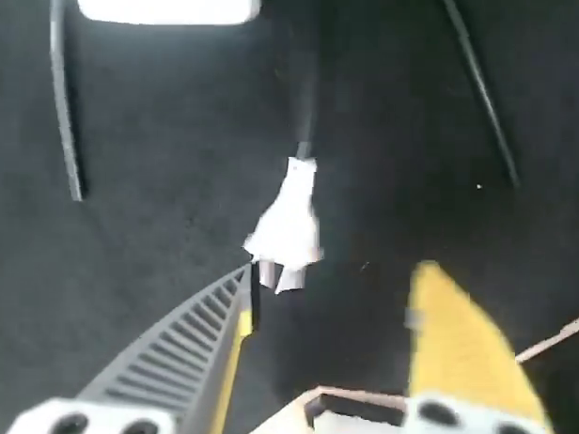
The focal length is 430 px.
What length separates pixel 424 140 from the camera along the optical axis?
15.6cm

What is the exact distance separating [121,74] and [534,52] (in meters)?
0.138

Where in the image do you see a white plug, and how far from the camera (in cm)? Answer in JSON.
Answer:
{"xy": [288, 222], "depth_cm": 16.6}

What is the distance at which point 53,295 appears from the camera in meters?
0.186

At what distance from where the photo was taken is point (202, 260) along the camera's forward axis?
17.9 cm

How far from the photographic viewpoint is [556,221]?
0.171 metres

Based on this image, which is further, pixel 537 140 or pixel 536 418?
pixel 537 140

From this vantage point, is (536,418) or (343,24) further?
(343,24)

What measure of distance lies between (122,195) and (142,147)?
22 millimetres

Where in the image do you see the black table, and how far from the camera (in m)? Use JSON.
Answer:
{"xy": [178, 132], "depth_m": 0.154}

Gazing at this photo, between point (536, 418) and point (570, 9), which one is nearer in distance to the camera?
point (536, 418)

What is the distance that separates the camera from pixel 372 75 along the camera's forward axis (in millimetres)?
146

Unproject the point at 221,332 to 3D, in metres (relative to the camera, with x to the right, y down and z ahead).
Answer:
(-0.016, 0.027, 0.100)

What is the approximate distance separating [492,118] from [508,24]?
3.1 centimetres

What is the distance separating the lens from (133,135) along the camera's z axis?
0.154 m

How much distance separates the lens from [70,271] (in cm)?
18.0

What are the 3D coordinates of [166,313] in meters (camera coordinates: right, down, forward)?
(-0.055, 0.043, 0.191)

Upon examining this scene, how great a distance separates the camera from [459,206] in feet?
0.552

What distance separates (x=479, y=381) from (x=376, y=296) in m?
0.103
